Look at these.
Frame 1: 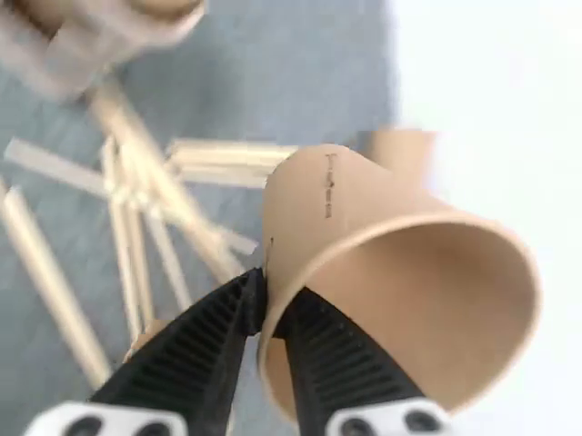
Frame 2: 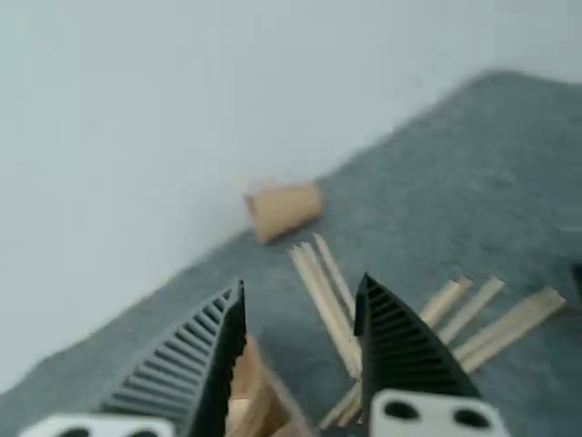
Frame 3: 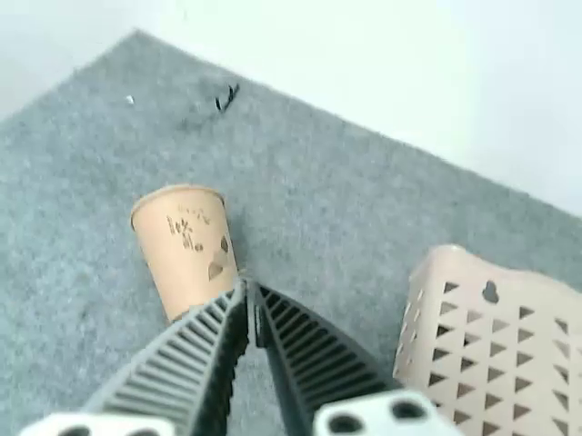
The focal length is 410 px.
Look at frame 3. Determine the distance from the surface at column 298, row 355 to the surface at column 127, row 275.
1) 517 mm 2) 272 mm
2
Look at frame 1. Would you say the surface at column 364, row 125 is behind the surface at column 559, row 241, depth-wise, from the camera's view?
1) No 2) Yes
2
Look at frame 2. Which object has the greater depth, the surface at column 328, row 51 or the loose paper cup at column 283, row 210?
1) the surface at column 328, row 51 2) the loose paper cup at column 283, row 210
1
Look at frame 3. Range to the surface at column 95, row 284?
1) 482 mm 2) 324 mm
2
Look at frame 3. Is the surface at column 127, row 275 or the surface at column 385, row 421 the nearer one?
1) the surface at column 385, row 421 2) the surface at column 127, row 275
1
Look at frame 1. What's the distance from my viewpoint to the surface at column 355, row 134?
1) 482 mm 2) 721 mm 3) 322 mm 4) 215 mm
1
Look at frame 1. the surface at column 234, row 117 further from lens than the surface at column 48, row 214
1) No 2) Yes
2
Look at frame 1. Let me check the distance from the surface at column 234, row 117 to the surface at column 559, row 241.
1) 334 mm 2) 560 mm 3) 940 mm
1
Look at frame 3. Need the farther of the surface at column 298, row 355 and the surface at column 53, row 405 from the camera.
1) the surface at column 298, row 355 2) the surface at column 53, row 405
2
